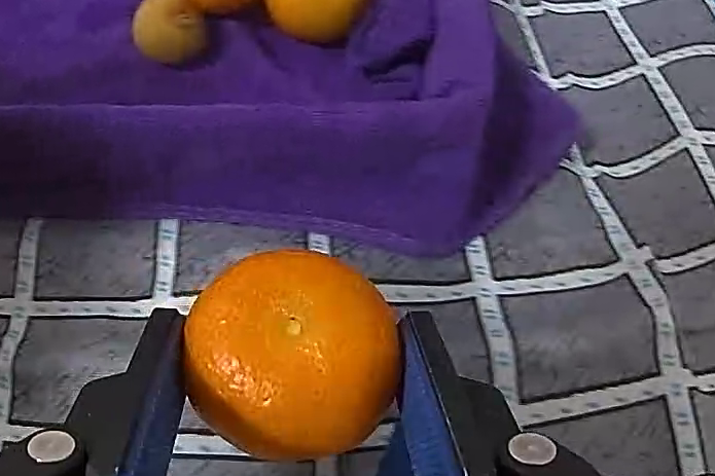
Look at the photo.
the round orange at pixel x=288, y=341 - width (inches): 1.5
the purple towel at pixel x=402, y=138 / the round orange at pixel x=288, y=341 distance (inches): 2.6
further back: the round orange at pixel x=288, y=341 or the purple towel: purple towel
